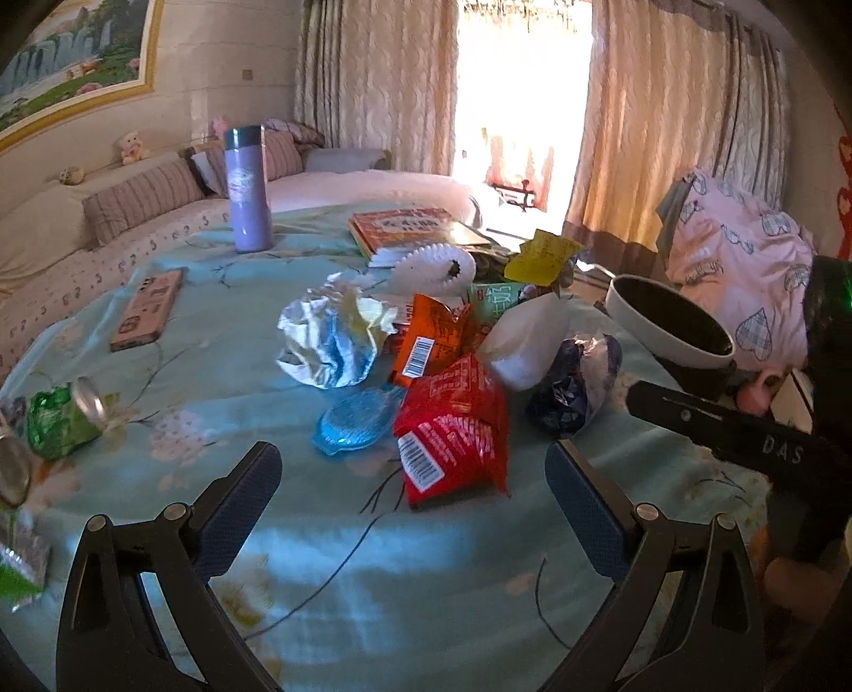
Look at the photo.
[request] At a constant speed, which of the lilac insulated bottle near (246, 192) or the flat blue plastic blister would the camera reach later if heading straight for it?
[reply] the lilac insulated bottle
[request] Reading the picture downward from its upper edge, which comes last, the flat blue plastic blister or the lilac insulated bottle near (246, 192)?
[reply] the flat blue plastic blister
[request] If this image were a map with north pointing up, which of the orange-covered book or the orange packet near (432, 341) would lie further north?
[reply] the orange-covered book
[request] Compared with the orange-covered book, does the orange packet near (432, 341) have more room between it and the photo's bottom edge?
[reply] no
